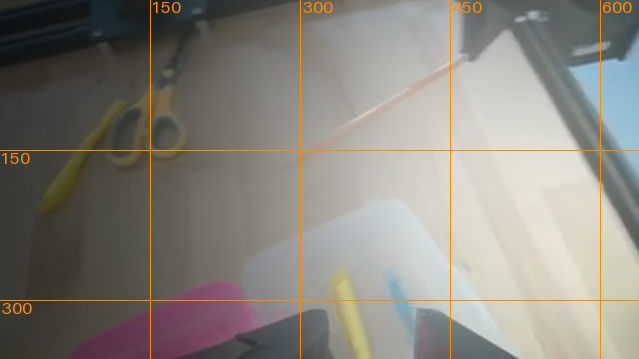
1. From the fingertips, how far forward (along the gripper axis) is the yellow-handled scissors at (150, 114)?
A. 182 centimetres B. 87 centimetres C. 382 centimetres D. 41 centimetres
D
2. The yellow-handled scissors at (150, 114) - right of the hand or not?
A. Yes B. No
B
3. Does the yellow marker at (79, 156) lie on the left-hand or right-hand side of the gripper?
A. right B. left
B
